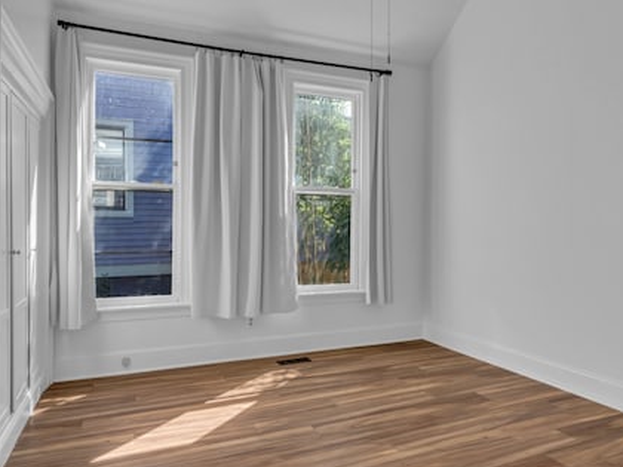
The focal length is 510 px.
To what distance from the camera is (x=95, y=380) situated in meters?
3.81

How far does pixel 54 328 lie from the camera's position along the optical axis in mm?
3760

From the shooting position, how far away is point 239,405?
3.25m

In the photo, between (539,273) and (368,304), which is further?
(368,304)

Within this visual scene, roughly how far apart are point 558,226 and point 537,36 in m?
1.40

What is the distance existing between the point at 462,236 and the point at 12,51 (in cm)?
354

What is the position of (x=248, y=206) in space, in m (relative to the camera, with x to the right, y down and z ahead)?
(-0.51, -0.22, 4.25)

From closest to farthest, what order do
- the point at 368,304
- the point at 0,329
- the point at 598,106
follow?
the point at 0,329 < the point at 598,106 < the point at 368,304

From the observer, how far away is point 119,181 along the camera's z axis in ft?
13.6

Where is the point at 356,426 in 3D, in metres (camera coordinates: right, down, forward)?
(0.26, 1.10, 2.87)

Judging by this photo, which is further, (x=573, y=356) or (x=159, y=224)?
(x=159, y=224)

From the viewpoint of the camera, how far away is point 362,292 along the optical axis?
188 inches

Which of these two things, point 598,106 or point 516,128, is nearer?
point 598,106

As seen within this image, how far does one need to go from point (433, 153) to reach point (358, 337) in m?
1.91

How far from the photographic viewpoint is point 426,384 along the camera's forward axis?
141 inches

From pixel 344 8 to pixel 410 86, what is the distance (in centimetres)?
105

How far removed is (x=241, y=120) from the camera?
424 cm

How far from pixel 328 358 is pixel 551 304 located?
184 cm

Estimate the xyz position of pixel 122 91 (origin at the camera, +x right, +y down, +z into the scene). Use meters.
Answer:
(-1.49, -1.12, 4.16)

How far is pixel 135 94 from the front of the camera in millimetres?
4193

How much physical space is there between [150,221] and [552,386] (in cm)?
331

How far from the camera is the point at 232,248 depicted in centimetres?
415

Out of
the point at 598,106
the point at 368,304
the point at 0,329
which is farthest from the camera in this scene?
the point at 368,304
